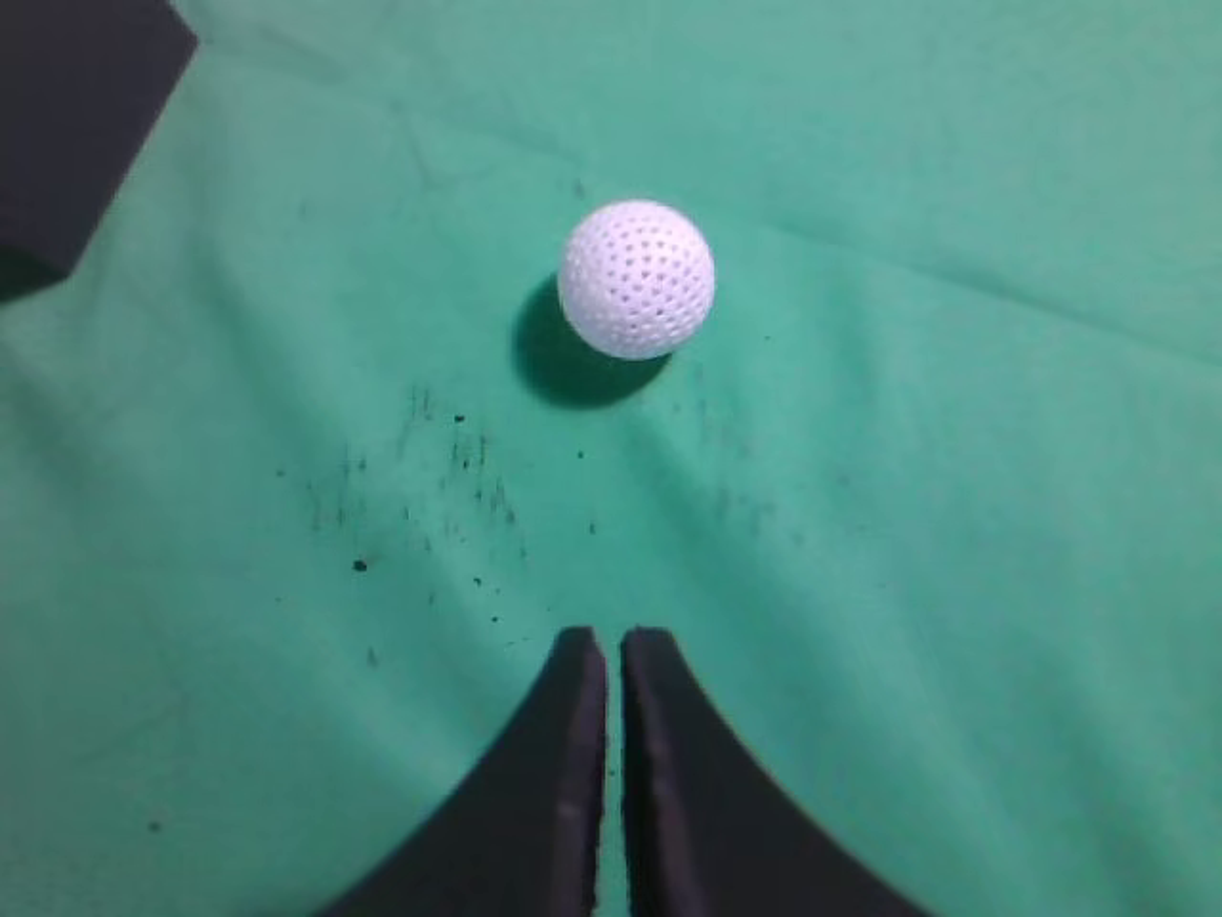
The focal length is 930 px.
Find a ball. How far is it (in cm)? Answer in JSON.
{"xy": [634, 277], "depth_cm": 23.6}
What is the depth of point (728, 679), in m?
0.250
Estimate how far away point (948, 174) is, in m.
0.281
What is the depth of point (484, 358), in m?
0.271
